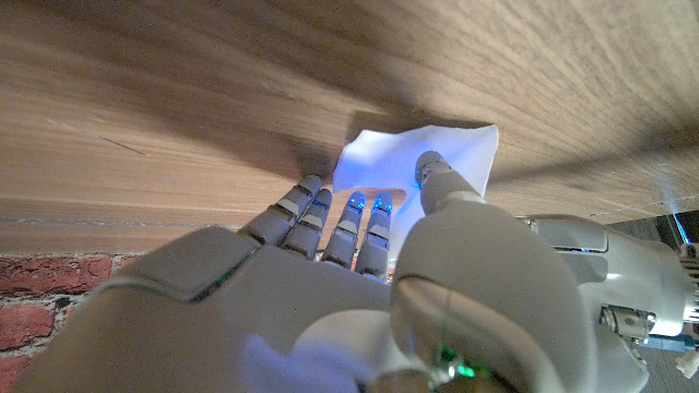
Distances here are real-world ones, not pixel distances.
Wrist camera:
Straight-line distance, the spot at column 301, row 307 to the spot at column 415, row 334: three centimetres.
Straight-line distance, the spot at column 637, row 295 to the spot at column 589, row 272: three centimetres.
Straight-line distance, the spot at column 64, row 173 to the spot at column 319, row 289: fifteen centimetres.
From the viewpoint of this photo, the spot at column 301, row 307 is six centimetres away.
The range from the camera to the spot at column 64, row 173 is twelve centimetres.
